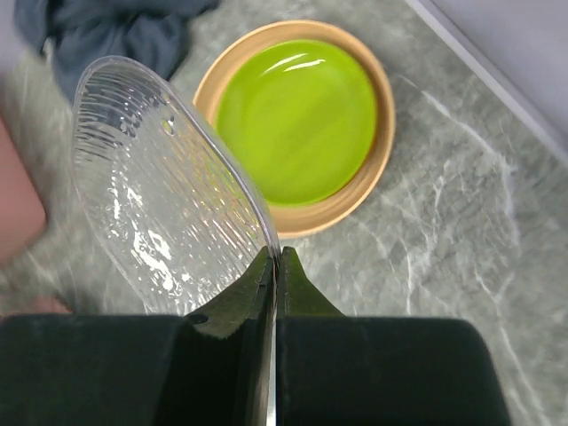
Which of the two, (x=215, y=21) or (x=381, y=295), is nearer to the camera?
(x=381, y=295)

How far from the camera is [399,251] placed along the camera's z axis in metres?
0.32

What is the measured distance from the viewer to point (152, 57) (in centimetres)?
37.5

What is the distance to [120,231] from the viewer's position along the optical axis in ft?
0.70

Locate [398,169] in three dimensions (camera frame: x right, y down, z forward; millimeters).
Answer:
(98, -37, 317)

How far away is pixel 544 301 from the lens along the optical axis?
0.28 m

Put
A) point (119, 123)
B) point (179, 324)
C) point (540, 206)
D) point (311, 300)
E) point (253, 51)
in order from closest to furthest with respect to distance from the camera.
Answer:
1. point (179, 324)
2. point (311, 300)
3. point (119, 123)
4. point (540, 206)
5. point (253, 51)

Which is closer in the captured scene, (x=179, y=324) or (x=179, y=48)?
(x=179, y=324)

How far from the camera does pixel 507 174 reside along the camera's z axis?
29.1 centimetres

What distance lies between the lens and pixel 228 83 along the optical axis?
335 millimetres

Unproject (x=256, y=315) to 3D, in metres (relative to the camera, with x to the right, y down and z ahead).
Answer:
(-0.007, 0.023, 0.077)

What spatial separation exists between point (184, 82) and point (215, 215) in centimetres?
26.7

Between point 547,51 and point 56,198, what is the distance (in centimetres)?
53.2

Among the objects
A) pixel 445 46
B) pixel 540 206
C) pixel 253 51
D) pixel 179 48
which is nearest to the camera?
pixel 540 206

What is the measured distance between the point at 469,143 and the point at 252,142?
19.4 centimetres

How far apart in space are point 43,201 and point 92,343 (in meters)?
0.51

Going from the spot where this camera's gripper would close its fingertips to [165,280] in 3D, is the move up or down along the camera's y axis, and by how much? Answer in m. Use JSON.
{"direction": "down", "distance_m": 0.022}

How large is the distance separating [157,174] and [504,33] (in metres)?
0.28

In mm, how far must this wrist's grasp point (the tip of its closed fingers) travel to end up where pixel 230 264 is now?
40

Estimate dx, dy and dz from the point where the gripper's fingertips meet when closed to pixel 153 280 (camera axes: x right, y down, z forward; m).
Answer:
(-0.077, 0.023, 0.059)

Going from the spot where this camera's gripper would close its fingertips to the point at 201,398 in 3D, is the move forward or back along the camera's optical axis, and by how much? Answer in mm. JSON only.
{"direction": "back", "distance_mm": 107}

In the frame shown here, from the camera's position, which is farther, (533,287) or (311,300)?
(533,287)

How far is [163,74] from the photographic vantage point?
38.3cm

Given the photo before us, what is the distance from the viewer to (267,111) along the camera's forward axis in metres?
0.33

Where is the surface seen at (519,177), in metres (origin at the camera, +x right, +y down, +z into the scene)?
(0.191, -0.028, 0.288)

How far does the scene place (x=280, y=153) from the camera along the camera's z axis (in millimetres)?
325

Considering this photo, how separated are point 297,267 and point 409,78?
26.5 centimetres
